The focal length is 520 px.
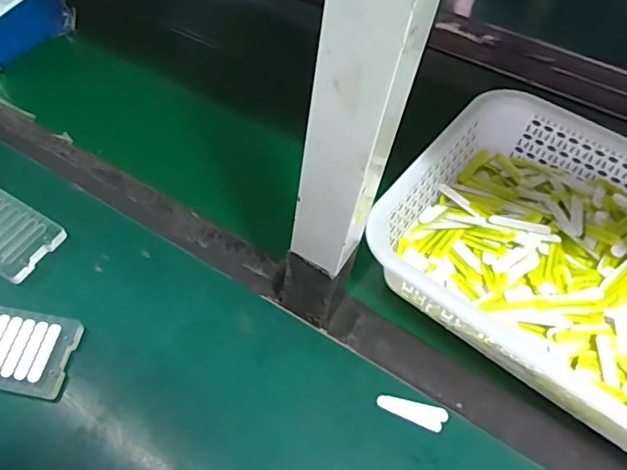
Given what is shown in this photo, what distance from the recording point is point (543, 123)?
553mm

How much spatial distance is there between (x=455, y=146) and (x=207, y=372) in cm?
31.9

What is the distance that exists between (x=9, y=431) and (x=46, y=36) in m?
0.515

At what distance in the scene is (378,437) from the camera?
1.385 feet

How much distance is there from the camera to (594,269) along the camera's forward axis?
0.473 m

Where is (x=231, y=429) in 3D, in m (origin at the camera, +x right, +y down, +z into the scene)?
(-0.067, 0.156, 0.411)

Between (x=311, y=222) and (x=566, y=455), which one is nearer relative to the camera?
(x=311, y=222)

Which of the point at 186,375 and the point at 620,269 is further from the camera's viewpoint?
the point at 620,269

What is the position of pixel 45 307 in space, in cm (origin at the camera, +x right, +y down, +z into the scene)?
(-24.6, 6.7, 45.2)

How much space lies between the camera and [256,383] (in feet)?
1.420

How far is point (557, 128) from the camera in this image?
1.804 feet

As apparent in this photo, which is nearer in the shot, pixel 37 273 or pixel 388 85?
pixel 388 85

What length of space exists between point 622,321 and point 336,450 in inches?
9.72

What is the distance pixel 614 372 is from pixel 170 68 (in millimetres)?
625

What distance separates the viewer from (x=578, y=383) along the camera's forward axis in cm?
42.1

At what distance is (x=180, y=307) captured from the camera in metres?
0.453

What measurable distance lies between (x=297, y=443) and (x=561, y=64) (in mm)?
579

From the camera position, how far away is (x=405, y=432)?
0.424 m

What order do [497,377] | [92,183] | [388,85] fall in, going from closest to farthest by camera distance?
1. [388,85]
2. [497,377]
3. [92,183]

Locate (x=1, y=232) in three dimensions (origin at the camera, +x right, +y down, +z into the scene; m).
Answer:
(-0.304, -0.003, 0.476)

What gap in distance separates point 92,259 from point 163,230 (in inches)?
2.88

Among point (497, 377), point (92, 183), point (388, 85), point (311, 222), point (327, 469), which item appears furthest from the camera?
point (92, 183)

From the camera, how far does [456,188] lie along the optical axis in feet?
1.800
